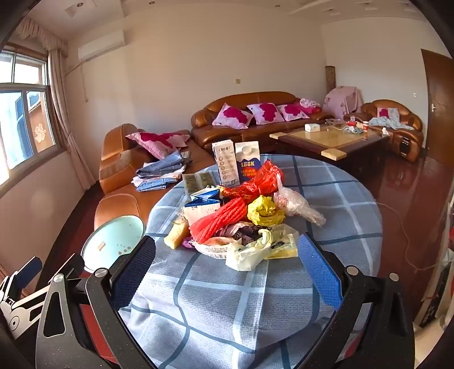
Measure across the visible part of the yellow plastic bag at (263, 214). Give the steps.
Physical size ≈ 4.9 cm
Edge pixels: (254, 223), (275, 204)
Apparent size = √((275 − 254)² + (223 − 204)²) = 28 px
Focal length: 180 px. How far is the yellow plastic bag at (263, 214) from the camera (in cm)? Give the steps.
Depth = focal length × physical size ÷ apparent size = 180 × 4.9 ÷ 28 = 31.5 cm
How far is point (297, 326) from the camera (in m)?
0.156
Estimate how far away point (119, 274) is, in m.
0.067
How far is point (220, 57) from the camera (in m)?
2.404
